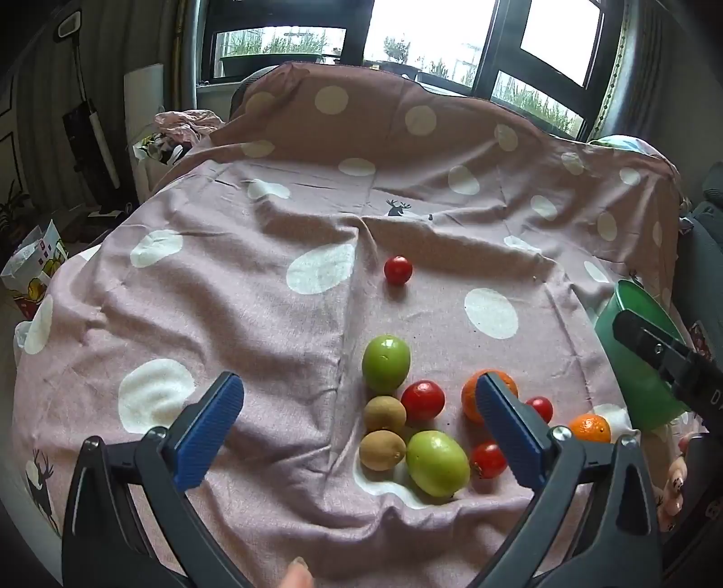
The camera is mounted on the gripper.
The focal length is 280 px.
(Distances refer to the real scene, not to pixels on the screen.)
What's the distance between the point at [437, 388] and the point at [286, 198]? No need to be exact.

30 cm

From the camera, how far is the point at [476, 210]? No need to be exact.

39 cm

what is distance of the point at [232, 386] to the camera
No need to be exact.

10 cm

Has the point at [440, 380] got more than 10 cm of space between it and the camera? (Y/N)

Y

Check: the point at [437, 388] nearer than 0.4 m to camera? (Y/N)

Y

